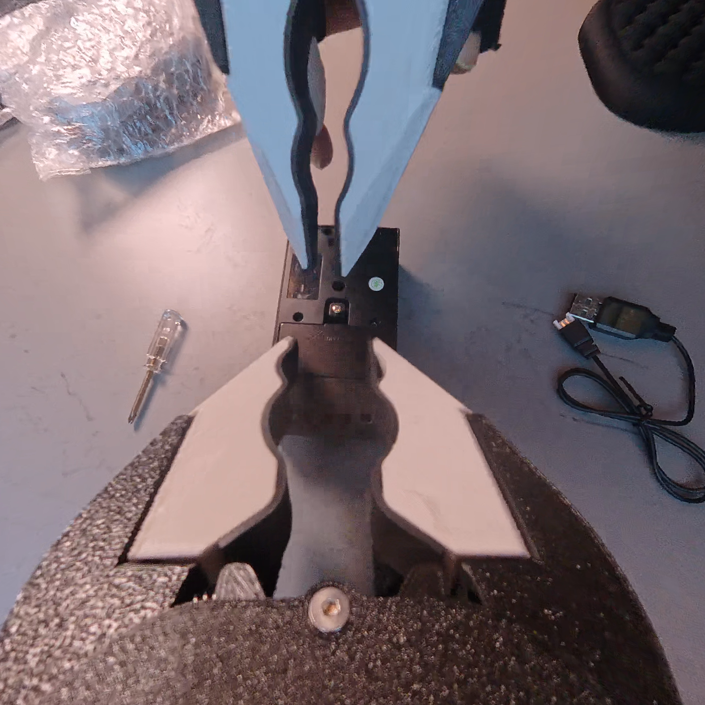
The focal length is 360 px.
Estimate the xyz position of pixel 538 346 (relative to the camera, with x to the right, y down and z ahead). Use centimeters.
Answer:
(9.5, -0.1, 19.0)

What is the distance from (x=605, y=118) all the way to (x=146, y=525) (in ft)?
1.09

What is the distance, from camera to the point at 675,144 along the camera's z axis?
24.5cm

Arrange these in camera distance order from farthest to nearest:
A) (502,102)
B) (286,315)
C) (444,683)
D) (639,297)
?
(502,102) → (639,297) → (286,315) → (444,683)

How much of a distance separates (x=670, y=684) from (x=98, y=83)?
1.031ft

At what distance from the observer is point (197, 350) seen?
18.6cm

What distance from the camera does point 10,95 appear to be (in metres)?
0.22

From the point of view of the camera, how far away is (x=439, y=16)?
0.328 feet

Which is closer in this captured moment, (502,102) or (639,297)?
(639,297)

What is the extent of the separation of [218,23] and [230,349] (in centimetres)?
12.3

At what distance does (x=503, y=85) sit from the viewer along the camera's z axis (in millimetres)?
267

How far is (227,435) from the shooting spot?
86 millimetres

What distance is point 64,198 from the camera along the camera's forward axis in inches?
8.90

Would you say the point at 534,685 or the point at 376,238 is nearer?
the point at 534,685

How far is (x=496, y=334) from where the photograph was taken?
19.2cm

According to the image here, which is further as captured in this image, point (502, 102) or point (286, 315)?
point (502, 102)

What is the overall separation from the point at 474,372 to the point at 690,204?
0.17 meters

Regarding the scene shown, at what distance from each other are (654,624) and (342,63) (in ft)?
1.20

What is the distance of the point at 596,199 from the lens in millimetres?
228

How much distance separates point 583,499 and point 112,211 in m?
0.30

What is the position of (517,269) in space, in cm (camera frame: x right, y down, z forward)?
(9.1, -4.4, 20.9)

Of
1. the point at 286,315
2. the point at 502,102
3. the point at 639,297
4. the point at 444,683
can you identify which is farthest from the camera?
the point at 502,102

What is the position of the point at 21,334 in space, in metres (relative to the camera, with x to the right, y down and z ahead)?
(-0.179, -0.008, 0.188)
